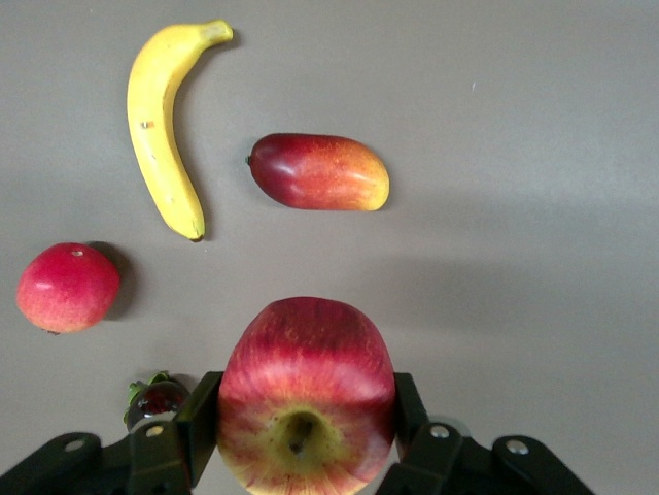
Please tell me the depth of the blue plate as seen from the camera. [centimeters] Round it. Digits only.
not in view
At which pixel can you see a pink-red round fruit, and how far away, in centimeters?
column 67, row 288, 33 cm
Need depth of pixel column 224, row 189 from the camera. [centimeters] Round it. Digits only.
38
Can you see the apple? (yes/no)
yes
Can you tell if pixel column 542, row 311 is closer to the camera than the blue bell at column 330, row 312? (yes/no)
not visible
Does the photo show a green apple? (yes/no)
no
